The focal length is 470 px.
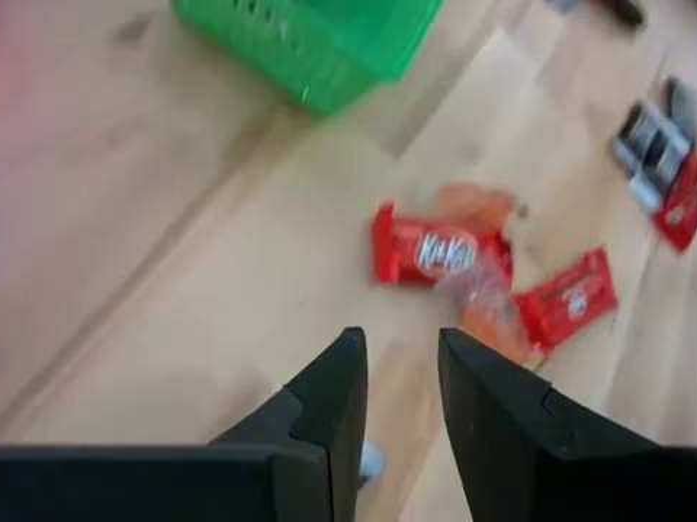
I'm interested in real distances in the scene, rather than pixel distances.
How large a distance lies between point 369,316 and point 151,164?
11.2 centimetres

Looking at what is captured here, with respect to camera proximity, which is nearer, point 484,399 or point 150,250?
point 484,399

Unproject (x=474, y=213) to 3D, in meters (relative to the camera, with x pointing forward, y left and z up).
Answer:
(0.246, -0.066, 0.025)

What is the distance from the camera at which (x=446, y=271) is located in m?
0.224

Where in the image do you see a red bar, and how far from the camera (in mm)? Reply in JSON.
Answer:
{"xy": [440, 251], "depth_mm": 224}

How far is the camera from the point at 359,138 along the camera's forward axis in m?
0.239

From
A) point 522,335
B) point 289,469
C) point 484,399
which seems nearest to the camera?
point 289,469

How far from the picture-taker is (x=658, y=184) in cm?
33.0

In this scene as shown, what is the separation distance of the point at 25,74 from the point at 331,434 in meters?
0.194

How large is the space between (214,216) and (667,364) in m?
0.290

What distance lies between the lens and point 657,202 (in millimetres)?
329

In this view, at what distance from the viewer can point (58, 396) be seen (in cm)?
15.7

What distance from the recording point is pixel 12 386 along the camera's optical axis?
0.502 feet

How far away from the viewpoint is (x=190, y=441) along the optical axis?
170 mm

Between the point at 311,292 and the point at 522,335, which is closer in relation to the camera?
the point at 311,292

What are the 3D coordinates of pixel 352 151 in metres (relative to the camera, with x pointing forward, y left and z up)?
(0.235, -0.002, 0.055)

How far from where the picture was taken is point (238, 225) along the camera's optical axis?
20.0cm

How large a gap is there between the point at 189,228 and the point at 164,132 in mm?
43
